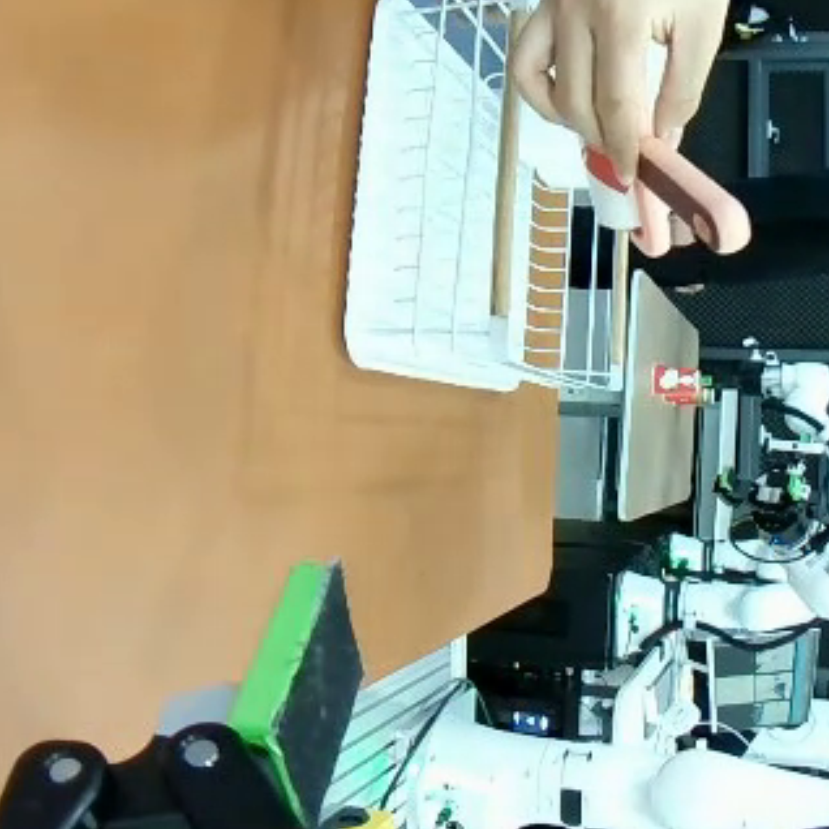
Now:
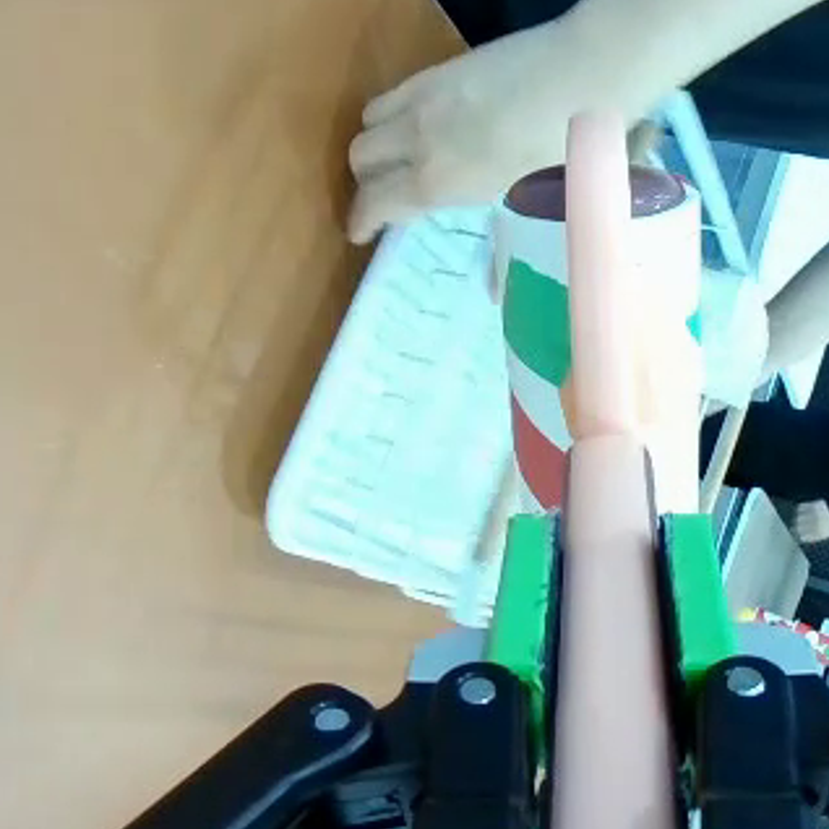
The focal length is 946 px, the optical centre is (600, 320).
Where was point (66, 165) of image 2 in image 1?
[209, 143]
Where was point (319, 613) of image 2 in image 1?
[396, 414]
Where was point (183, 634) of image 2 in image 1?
[329, 445]
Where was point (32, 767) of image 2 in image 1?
[272, 568]
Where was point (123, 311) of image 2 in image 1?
[256, 228]
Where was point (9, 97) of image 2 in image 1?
[172, 109]
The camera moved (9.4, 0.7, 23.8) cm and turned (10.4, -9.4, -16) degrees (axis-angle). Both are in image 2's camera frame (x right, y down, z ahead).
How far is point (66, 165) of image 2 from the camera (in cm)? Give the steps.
Same point in image 1: (209, 143)
Lens distortion: too large to triangulate
Depth by eye ≈ 33.6 cm
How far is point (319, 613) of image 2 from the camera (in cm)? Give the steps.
Same point in image 1: (396, 414)
Lens distortion: too large to triangulate
Depth by eye ≈ 55.6 cm
